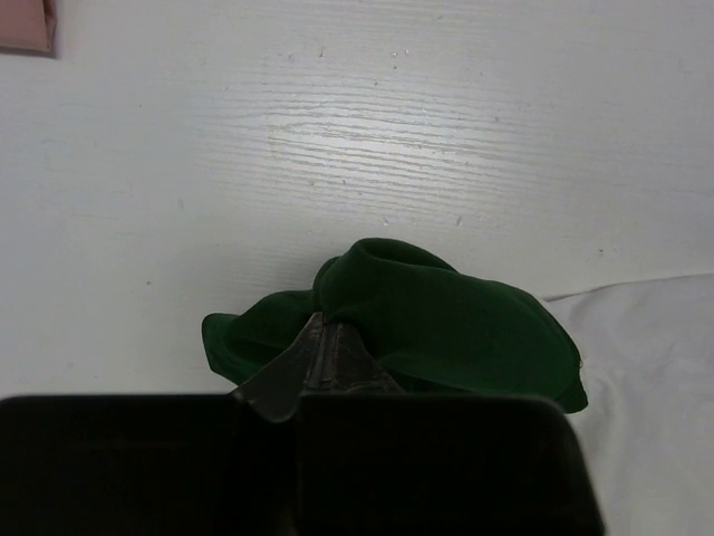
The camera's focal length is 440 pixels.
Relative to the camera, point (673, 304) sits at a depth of 27 centimeters.
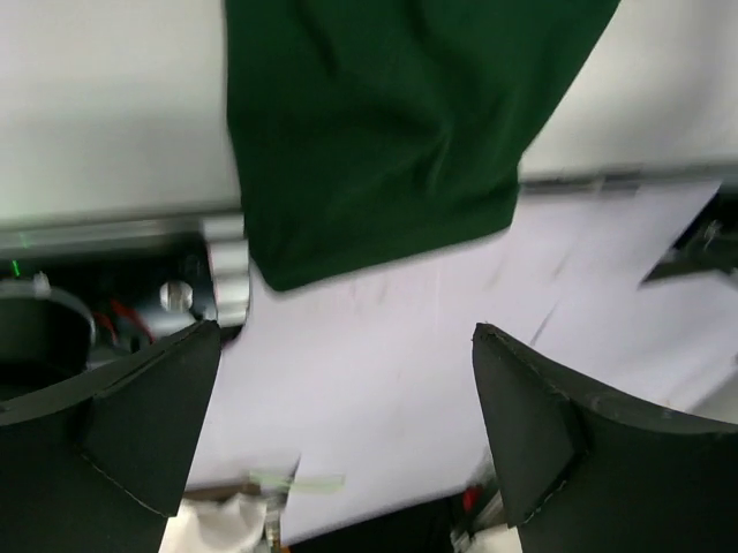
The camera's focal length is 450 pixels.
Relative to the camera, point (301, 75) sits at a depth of 21 centimeters.
